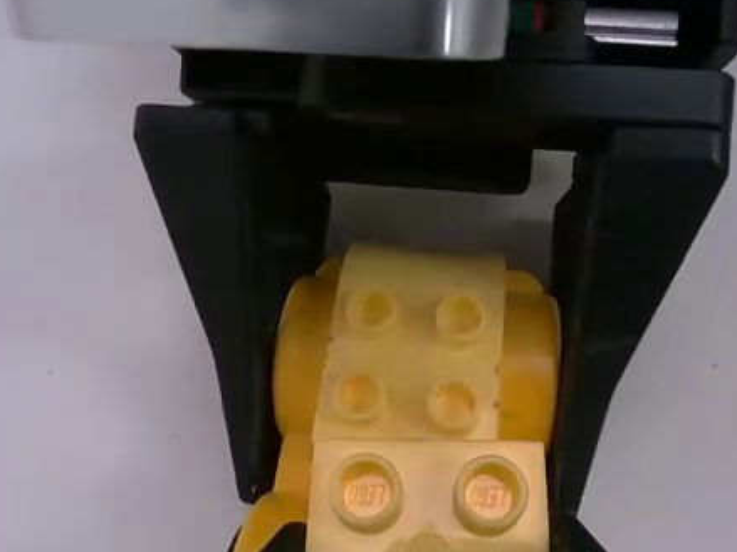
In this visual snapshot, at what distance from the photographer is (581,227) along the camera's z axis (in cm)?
11.2

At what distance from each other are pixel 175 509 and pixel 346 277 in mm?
68

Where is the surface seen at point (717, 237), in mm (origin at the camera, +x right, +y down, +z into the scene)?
(95, -11, 171)

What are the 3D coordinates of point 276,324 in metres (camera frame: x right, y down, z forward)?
(-0.018, 0.010, 0.132)

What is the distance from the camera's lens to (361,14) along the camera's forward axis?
6.7 centimetres

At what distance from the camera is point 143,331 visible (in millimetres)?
171

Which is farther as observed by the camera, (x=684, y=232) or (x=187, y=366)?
(x=187, y=366)

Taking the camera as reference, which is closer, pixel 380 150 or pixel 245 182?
pixel 245 182

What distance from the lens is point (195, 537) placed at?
0.474ft

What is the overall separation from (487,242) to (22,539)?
131 mm

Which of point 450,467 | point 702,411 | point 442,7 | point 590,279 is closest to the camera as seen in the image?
point 442,7

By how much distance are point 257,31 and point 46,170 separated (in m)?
0.155

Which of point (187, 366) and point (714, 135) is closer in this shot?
point (714, 135)

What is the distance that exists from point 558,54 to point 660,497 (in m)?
0.098

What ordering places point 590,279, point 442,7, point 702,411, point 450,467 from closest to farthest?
point 442,7 < point 450,467 < point 590,279 < point 702,411

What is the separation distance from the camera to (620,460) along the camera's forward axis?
144mm

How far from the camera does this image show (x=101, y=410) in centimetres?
16.1

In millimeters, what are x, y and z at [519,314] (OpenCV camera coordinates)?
(29, 7, 124)

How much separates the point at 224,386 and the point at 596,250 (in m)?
0.076

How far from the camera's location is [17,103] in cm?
21.6

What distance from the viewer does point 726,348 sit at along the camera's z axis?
0.155 m

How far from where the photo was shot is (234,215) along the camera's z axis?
0.118 m

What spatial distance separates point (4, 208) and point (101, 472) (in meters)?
0.087
